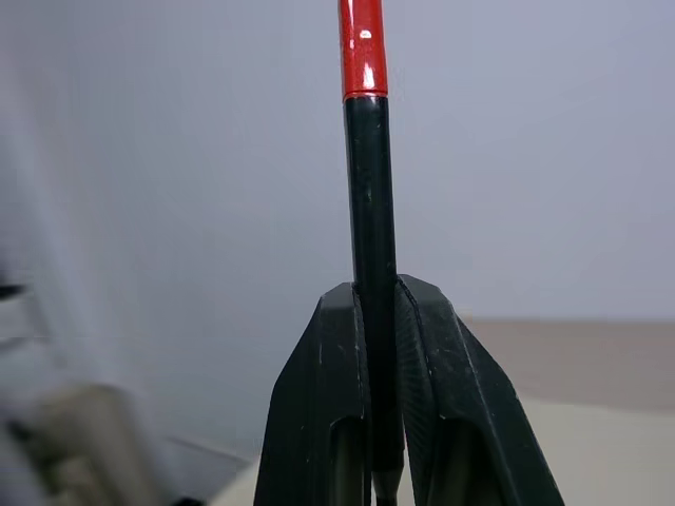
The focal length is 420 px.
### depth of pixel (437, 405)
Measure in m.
0.060

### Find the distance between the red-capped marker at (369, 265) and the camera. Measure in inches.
3.6

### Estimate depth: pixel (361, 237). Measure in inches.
3.6

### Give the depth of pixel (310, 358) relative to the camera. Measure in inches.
2.8

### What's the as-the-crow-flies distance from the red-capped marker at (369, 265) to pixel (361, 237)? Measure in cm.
0.6

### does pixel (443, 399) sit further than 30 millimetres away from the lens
Yes

